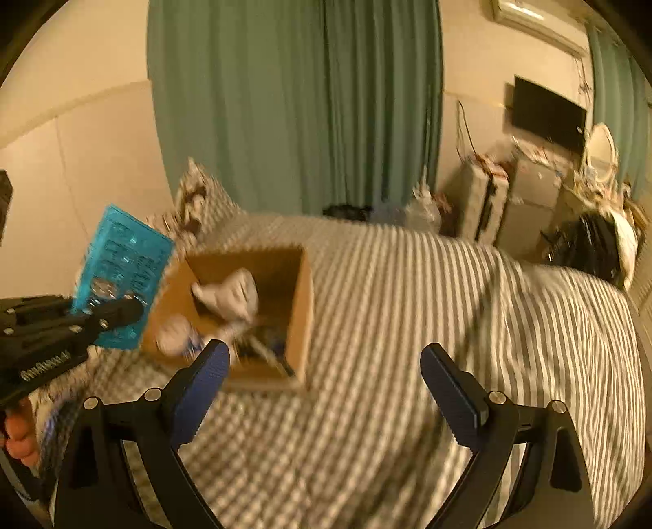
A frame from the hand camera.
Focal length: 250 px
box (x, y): <302, 309>
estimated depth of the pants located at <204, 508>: not in view
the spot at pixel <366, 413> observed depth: 28.0 cm
